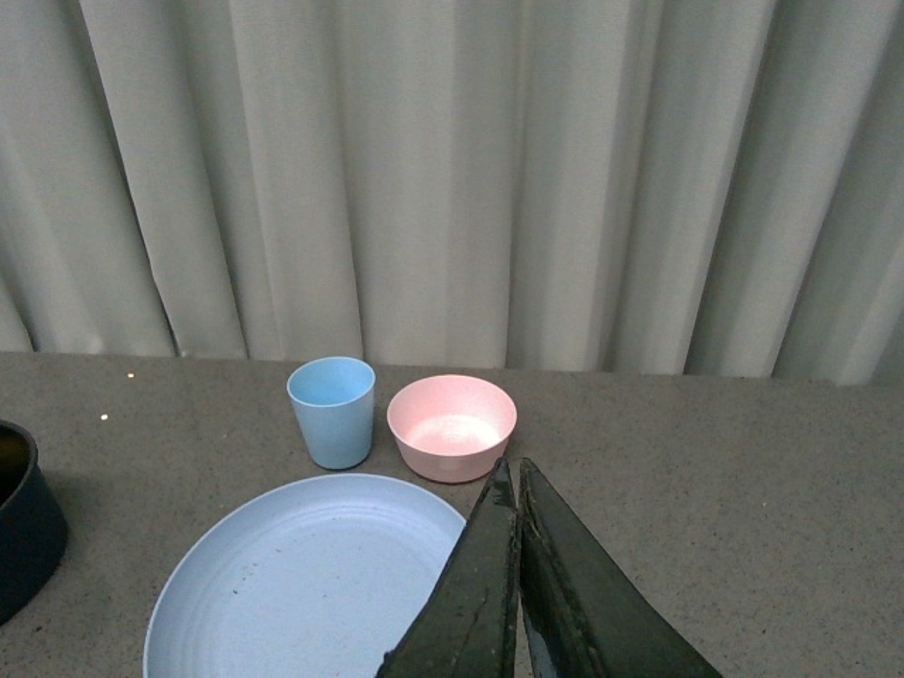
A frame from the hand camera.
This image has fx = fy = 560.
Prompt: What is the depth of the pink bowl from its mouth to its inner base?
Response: 4.3 centimetres

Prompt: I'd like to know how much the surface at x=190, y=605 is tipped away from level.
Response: 39 degrees

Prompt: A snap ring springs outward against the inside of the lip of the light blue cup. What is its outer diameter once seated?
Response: 7.4 centimetres

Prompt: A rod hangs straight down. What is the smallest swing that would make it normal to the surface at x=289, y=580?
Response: 2 degrees

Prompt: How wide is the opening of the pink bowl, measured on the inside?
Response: 11.4 centimetres

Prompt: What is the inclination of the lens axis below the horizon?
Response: 30 degrees

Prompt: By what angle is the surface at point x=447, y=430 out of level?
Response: 7 degrees

